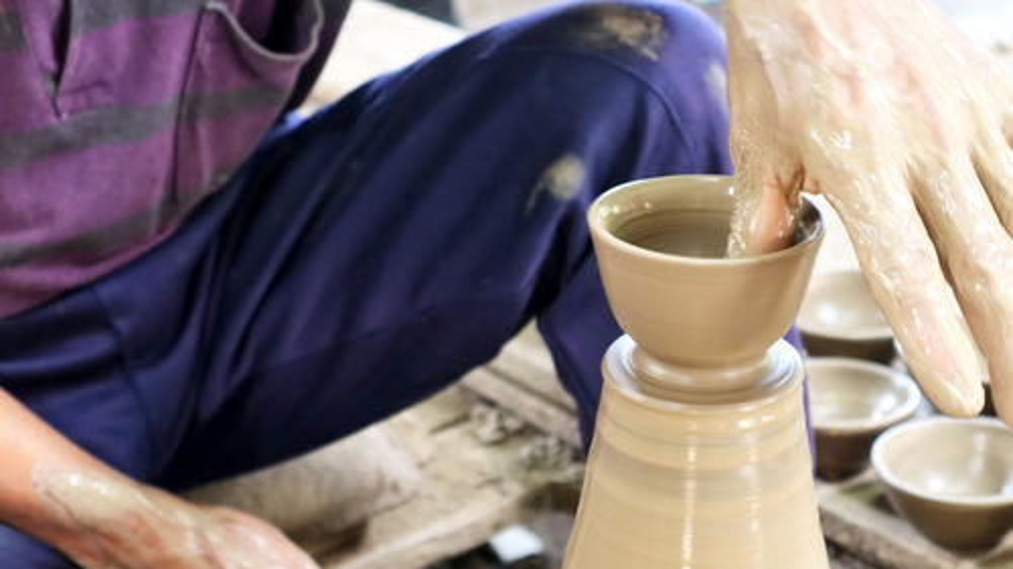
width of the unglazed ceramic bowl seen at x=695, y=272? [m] The estimated width of the unglazed ceramic bowl seen at x=695, y=272 is 0.087 metres.
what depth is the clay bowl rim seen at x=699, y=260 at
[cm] The distance from the camera to the clay bowl rim seen at x=699, y=260 is 77.1 centimetres.
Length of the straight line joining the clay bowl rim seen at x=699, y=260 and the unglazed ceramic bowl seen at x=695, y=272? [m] In the real scene, the clay bowl rim seen at x=699, y=260 and the unglazed ceramic bowl seen at x=695, y=272 are separated by 0.005 metres, point to point.
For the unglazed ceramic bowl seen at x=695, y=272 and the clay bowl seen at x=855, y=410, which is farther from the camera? Comparing the clay bowl seen at x=855, y=410 and the unglazed ceramic bowl seen at x=695, y=272, the more distant object is the clay bowl.
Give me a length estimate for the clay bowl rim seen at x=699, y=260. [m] End to end, the clay bowl rim seen at x=699, y=260 spans about 0.092 metres.
